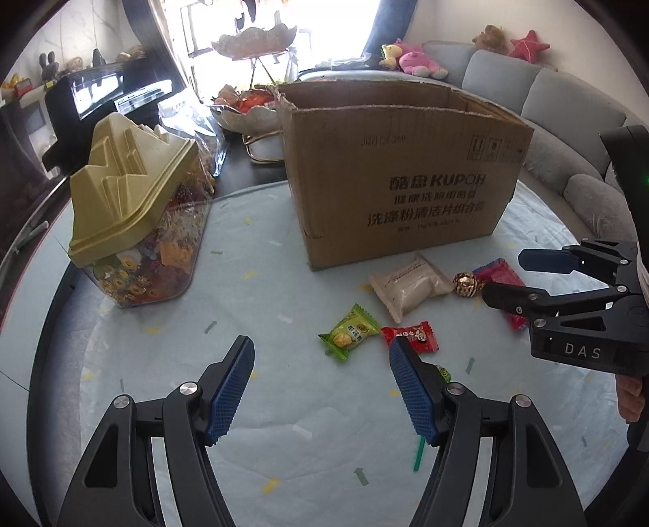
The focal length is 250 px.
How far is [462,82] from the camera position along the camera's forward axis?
1.305m

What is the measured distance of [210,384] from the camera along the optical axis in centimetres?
7.7

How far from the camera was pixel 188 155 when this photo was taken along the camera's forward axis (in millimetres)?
246

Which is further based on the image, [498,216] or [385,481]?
[498,216]

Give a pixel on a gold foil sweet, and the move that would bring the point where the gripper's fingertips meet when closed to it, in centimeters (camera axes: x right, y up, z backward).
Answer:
(466, 284), offset (13.1, 2.7, -6.6)

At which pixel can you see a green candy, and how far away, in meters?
[351, 332], 0.181 meters

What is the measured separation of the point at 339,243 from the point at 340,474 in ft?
0.599

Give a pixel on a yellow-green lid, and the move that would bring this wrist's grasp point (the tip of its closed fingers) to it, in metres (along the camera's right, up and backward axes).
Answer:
[133,226], offset (-0.149, 0.074, -0.024)

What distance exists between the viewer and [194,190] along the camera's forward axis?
0.900 feet

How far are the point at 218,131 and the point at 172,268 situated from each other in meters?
0.401

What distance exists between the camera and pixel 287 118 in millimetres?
141

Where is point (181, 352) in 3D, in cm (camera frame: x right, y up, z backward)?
(-12.5, -6.9, -19.0)

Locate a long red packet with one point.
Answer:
(501, 279)

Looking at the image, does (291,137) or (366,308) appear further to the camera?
(366,308)

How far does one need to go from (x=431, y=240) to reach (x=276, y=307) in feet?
0.547

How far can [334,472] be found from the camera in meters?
0.128

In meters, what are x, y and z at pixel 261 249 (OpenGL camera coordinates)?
(-0.064, 0.028, -0.264)

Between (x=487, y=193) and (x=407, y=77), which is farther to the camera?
(x=407, y=77)

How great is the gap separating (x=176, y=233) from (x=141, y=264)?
5.0 centimetres

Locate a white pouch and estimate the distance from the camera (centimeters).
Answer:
(407, 285), 19.1 centimeters

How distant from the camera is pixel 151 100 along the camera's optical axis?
46.79 inches

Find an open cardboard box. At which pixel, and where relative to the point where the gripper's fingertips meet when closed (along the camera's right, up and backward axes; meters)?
(402,170), offset (0.060, 0.112, -0.035)

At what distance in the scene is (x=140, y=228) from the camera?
0.529 feet
